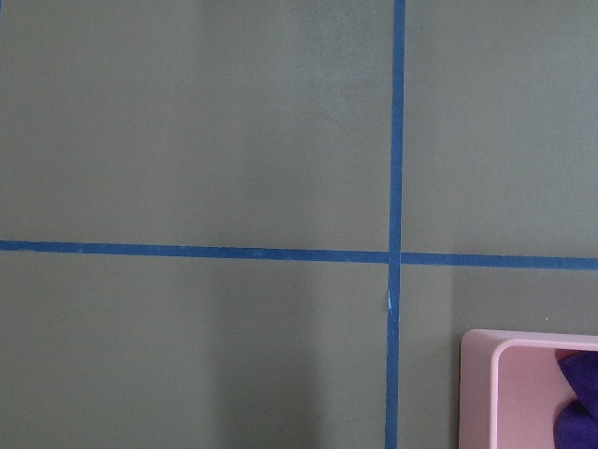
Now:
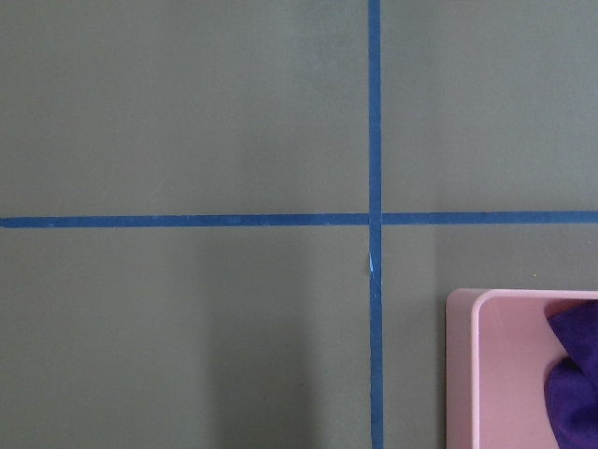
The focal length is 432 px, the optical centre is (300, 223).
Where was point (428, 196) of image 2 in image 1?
[446, 238]
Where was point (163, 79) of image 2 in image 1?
[194, 116]
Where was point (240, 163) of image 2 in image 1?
[266, 198]
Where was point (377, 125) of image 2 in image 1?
[399, 168]
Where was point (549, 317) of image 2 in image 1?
[560, 360]
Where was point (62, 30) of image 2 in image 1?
[99, 64]
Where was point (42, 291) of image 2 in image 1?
[68, 314]
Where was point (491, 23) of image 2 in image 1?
[509, 76]
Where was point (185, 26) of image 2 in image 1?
[218, 66]
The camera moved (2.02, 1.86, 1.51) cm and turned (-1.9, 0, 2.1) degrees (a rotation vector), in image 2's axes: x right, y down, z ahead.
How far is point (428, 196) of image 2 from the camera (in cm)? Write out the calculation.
In image 1: (446, 238)
Lens distortion: small
Corrected for the turn = (446, 238) rotated by (1.9, 0, -2.1) degrees = (446, 218)
Shift in y = 218 − 196 = 22 px
Pixels from centre = 218 − 223 = -5 px
Depth = (focal length × move down − pixels from centre × move ahead) ÷ shift = (432 × 1.86 − (-5) × 1.51) ÷ 22 = (803.52 − (-7.55)) ÷ 22 = 811.07 ÷ 22 = 36.9 cm
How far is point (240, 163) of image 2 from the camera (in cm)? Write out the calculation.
In image 1: (266, 198)
Lens distortion: small
Corrected for the turn = (266, 198) rotated by (1.9, 0, -2.1) degrees = (265, 185)
Shift in x = 265 − 240 = 25 px
Pixels from centre = 265 − 300 = -35 px
Depth = (focal length × move right − pixels from centre × move ahead) ÷ shift = (432 × 2.02 − (-35) × 1.51) ÷ 25 = (872.64 − (-52.85)) ÷ 25 = 925.49 ÷ 25 = 37.0 cm
